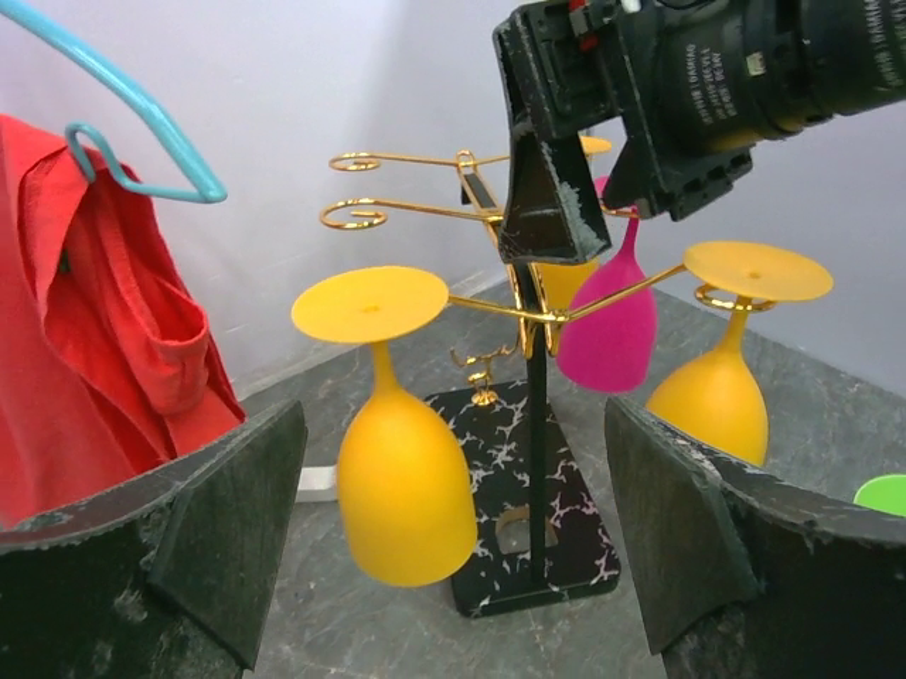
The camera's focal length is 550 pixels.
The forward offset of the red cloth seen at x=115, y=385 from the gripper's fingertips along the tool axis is 9.7 centimeters.
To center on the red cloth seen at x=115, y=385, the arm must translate left.
